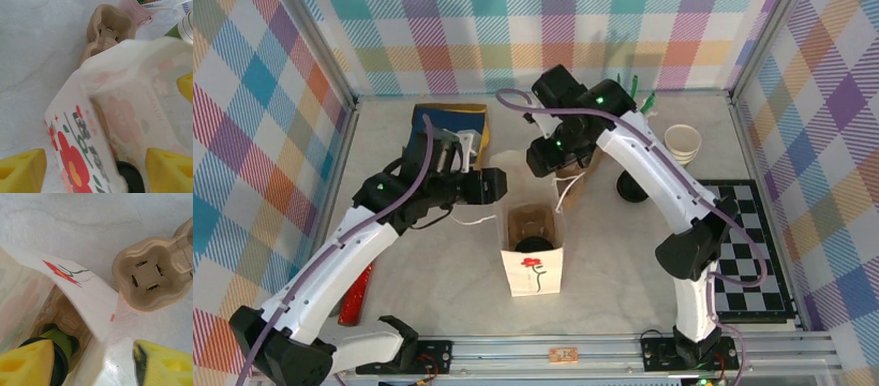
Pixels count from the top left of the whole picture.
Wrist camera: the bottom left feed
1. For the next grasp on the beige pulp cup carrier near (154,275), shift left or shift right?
Hmm, right.
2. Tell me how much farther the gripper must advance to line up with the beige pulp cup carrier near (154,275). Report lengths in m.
0.194 m or so.
